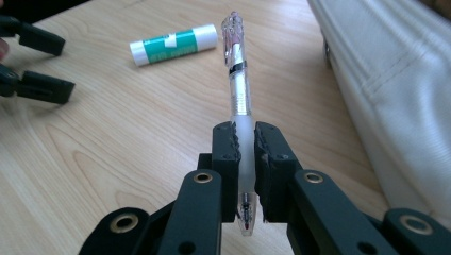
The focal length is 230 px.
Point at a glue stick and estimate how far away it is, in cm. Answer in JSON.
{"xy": [162, 48], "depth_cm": 24.9}
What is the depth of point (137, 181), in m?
0.17
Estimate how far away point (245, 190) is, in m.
0.09
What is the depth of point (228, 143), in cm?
8.8
